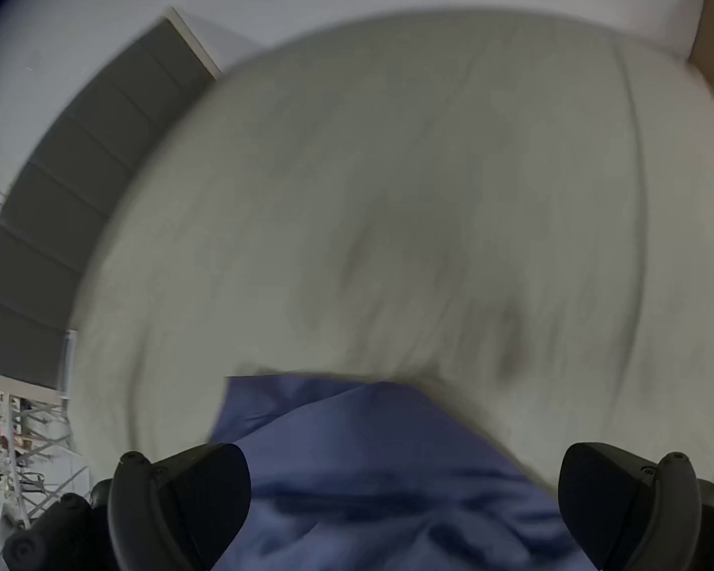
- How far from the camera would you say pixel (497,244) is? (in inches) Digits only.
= 6.6
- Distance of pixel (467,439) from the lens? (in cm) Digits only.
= 13.0
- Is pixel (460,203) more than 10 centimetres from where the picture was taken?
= Yes.
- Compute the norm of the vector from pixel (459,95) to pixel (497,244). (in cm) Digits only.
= 18.2
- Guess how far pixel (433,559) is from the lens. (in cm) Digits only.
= 10.5
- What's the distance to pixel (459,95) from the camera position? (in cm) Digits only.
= 23.6
